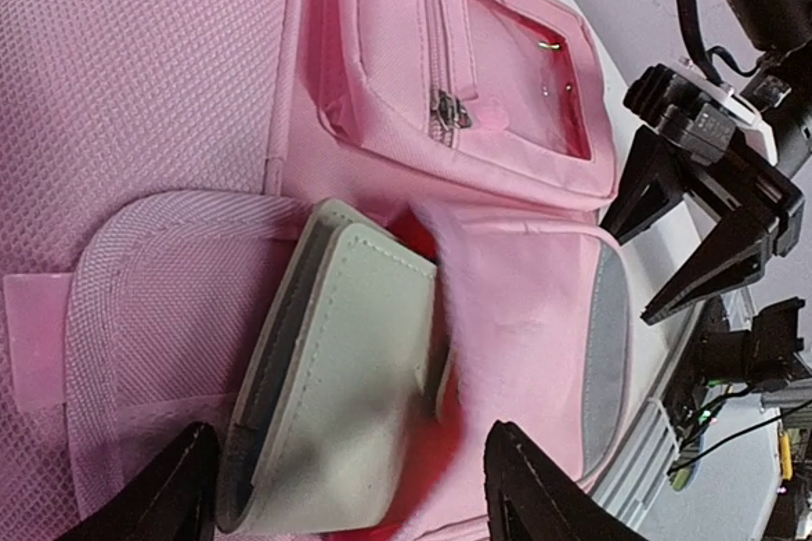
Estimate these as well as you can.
Input: Looking at the image, how far left or right of the fingertips is the pale flat slab?
Output: 0.4 cm to the left
Input: how far do I still have to push forward to be even with the pale flat slab
Output: 0.9 cm
